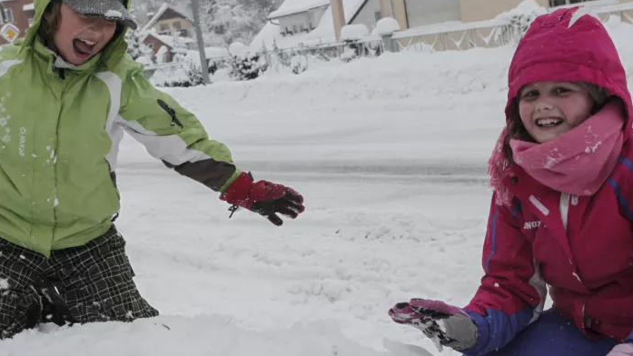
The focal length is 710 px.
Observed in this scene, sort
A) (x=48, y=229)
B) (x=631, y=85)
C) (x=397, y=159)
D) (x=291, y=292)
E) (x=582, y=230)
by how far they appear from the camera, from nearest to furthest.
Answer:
(x=582, y=230), (x=48, y=229), (x=291, y=292), (x=397, y=159), (x=631, y=85)

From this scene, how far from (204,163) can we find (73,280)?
0.81 m

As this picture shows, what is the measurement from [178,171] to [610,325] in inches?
75.0

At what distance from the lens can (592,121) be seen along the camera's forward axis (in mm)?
2245

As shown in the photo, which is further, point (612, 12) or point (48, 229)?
point (612, 12)

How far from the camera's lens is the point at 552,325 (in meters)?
2.65

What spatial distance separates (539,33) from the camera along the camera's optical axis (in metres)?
2.36

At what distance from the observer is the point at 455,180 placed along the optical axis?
7.50 meters

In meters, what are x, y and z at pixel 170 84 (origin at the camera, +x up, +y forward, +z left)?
(3.02, 22.42, 4.70)

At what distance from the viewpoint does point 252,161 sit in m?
10.3

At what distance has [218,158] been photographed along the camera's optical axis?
314 centimetres

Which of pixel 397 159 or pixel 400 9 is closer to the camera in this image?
pixel 397 159

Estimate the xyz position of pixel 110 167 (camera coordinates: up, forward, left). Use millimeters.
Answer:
(47, 3133, 931)

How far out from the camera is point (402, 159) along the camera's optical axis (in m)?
8.88

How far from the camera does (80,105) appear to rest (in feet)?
9.72

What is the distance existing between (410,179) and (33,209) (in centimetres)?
538

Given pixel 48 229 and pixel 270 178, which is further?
pixel 270 178

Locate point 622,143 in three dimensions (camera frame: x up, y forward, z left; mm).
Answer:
(108, 2308, -967)

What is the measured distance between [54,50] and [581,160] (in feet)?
7.03

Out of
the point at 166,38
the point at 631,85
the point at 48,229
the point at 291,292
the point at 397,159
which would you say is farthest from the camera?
the point at 166,38

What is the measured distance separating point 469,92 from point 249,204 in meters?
10.5

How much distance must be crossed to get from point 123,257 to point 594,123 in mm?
2129

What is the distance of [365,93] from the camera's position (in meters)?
14.4
